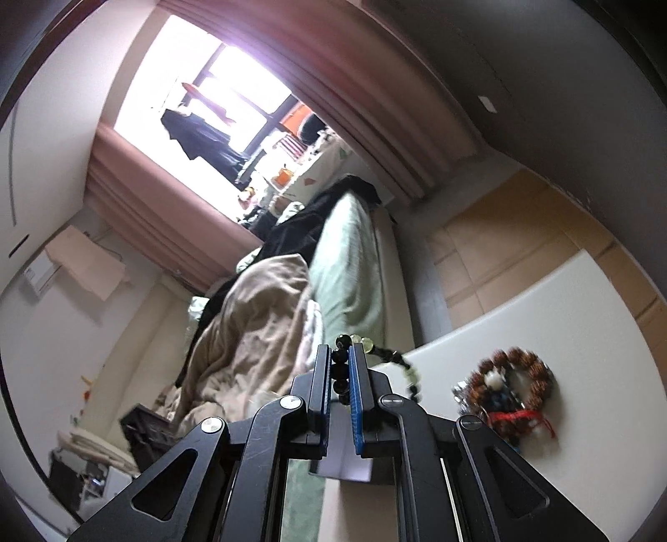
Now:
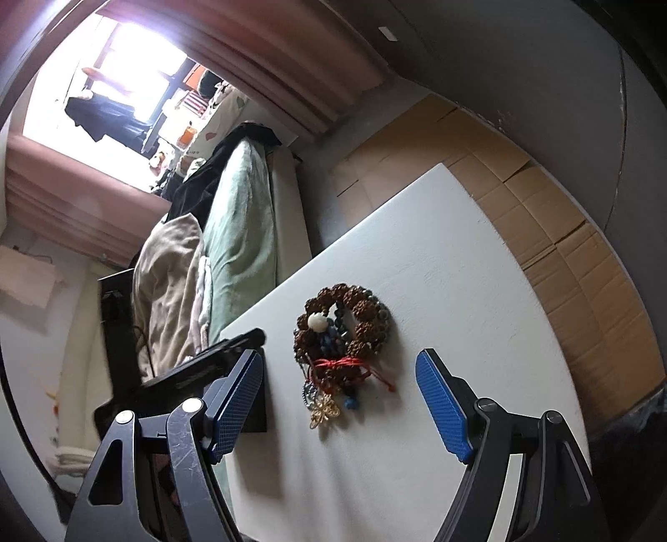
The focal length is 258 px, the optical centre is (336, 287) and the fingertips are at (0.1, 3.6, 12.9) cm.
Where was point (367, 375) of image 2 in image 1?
[537, 425]
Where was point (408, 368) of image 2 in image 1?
[567, 418]
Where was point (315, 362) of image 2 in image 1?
[492, 415]
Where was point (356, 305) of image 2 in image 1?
[532, 367]
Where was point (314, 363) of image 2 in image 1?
[491, 416]
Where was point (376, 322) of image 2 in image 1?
[546, 381]
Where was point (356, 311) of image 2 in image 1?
[534, 372]
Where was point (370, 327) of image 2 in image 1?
[545, 384]
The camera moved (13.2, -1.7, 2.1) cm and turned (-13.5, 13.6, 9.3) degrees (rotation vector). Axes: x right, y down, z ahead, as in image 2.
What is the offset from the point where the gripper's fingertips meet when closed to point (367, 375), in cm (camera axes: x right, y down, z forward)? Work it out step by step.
Match in image 1: (537, 425)
Lens distortion: too large to triangulate
Depth by eye ~ 20.2 cm
Right of the camera ~ 2.5 cm
Down from the camera ~ 7.3 cm
Offset = (right, down, depth) - fingertips = (2.5, 7.3, 20.2) - (0.1, 3.6, 12.9) = (2.4, 3.7, 7.3) cm
Between the fingers? no
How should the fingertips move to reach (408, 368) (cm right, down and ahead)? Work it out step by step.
Match in image 1: (567, 418)
Lens distortion: too large to triangulate
Depth by eye ~ 19.1 cm
Right of the camera ~ 5.7 cm
Down from the camera ~ 6.5 cm
Offset = (right, down, depth) - fingertips = (5.7, 6.5, 19.1) - (0.1, 3.6, 12.9) = (5.6, 2.9, 6.2) cm
Between the fingers? no
